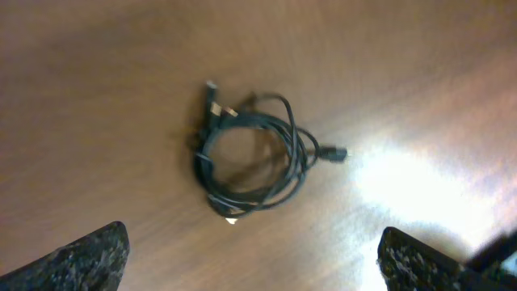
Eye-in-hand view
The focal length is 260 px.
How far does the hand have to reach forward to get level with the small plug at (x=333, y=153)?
The gripper's remaining advance to be level with the small plug at (x=333, y=153) is 26.3 centimetres.
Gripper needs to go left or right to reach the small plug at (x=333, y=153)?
From the hand's current position, the small plug at (x=333, y=153) is to the right.
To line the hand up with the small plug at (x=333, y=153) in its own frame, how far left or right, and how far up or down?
The alignment correction needed for the small plug at (x=333, y=153) in the end effector's frame is 10.7 centimetres to the right and 10.4 centimetres down.
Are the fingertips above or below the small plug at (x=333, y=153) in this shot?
In the shot, the fingertips are below the small plug at (x=333, y=153).
